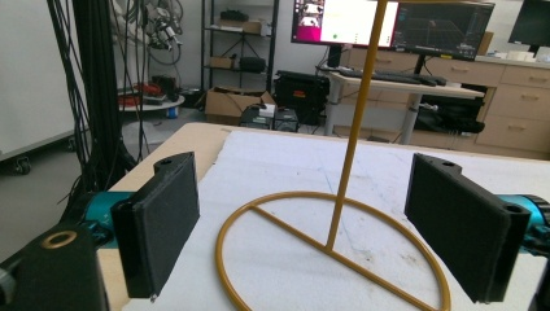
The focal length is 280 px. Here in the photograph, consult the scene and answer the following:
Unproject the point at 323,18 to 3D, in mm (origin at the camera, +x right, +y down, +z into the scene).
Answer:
(284, -803, 1645)

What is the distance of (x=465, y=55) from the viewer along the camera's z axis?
1.77 metres

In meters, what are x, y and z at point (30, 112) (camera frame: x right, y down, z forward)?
(-1.300, -0.231, 1.484)

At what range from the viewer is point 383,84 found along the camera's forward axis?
4.840 feet

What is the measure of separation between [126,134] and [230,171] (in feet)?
7.30

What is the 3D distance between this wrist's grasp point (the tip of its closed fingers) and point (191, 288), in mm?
111

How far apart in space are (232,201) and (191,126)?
29.9cm

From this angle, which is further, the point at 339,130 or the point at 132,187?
the point at 339,130

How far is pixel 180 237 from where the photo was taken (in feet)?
0.28

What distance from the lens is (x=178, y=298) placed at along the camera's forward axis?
0.16 meters

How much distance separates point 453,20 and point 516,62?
1.24m

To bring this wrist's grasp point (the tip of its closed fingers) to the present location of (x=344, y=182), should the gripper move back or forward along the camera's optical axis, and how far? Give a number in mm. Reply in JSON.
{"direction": "forward", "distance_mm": 71}

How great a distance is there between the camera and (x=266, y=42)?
3208mm

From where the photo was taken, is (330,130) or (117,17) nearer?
(330,130)

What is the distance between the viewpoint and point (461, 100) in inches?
100.69

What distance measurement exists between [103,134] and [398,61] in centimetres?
239.2

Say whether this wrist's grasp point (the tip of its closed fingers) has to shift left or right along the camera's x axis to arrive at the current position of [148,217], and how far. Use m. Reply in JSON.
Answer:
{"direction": "left", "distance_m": 0.040}

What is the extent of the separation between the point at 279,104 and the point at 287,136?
2531mm

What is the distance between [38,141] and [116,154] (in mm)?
858

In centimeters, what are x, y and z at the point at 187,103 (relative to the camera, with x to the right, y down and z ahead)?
(-98.5, -59.1, 316.1)

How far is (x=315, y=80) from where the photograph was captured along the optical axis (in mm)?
2659

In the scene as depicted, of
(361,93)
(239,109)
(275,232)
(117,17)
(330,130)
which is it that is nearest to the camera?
(361,93)

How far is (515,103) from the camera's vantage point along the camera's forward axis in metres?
2.52

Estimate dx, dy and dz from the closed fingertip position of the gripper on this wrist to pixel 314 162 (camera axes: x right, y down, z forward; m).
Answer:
(0.042, 0.002, 0.256)

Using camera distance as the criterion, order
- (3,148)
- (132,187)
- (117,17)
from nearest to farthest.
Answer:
(132,187) < (3,148) < (117,17)

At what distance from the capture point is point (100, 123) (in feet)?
3.62

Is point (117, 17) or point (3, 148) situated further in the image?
point (117, 17)
